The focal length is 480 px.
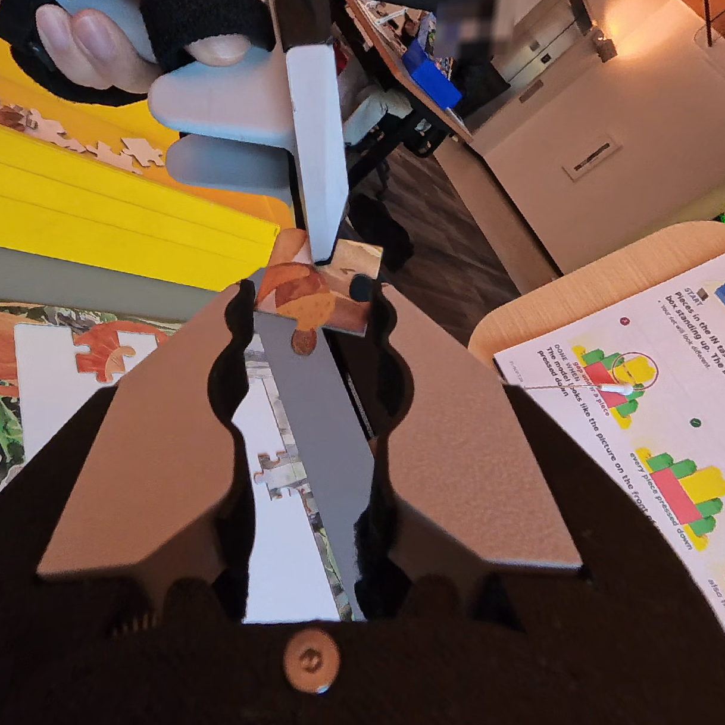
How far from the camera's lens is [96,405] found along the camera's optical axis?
0.09m

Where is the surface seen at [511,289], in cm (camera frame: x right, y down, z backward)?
(135.5, -71.9, -460.6)

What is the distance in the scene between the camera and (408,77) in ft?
6.75

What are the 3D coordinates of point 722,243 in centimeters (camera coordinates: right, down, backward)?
(27.7, -9.7, -39.6)

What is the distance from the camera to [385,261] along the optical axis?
8.461ft

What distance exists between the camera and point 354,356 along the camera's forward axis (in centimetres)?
54.4

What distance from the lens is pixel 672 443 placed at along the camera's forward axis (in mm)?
376

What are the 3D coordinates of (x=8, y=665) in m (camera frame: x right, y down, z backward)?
(-0.040, 0.033, -0.052)

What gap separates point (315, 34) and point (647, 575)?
15.3cm

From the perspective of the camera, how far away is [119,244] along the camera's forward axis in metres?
0.32

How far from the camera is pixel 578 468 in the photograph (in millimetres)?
82

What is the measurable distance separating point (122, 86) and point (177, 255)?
0.19 m

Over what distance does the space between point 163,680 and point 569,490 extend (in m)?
0.06

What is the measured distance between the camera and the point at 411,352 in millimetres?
104

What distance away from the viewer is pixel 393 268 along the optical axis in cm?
266.0
